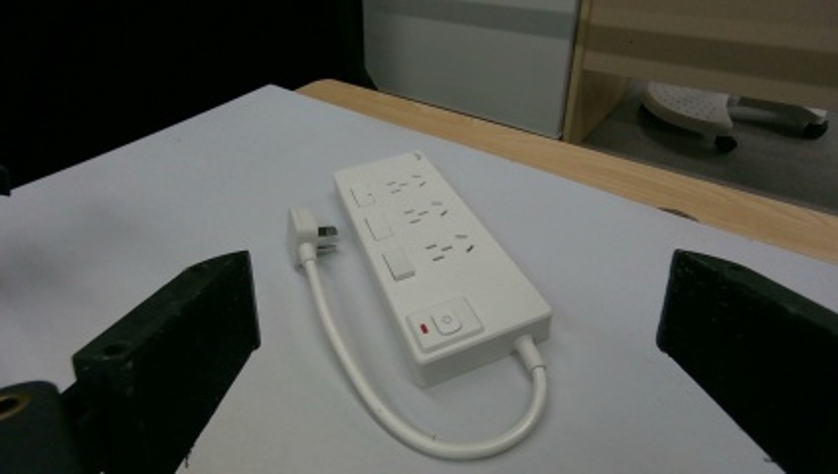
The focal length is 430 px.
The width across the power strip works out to 0.09 metres.
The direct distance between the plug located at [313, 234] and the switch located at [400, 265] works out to 0.07 metres.
